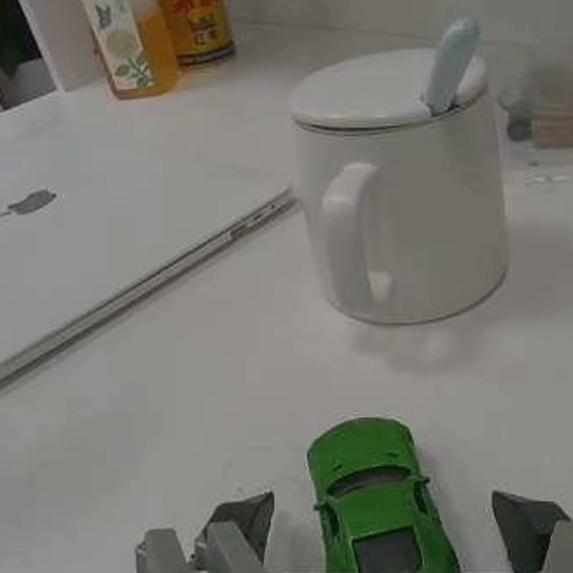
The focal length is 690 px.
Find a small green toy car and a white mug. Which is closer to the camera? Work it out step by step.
Small green toy car: at (378, 503), depth ≈ 20.9 cm
White mug: at (402, 179), depth ≈ 26.4 cm
Depths: 20.9 < 26.4
Closer: small green toy car
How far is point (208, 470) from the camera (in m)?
0.26
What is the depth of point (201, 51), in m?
0.67
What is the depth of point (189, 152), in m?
0.51
